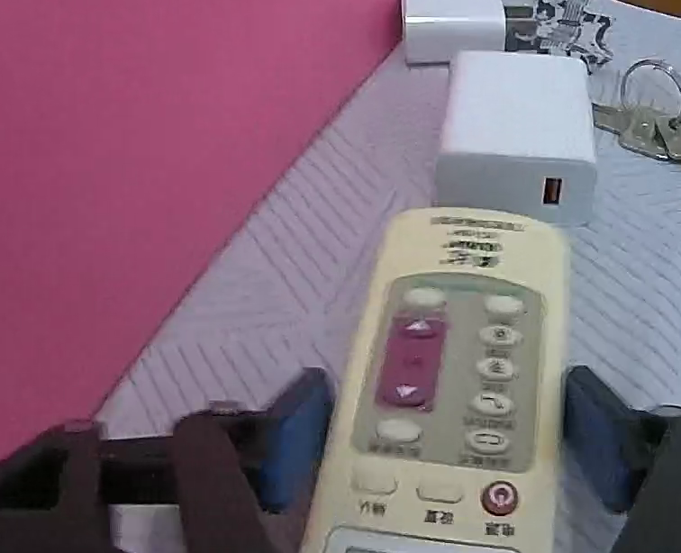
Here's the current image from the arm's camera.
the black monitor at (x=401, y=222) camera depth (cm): Not in frame
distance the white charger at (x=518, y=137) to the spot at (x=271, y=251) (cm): 8.2
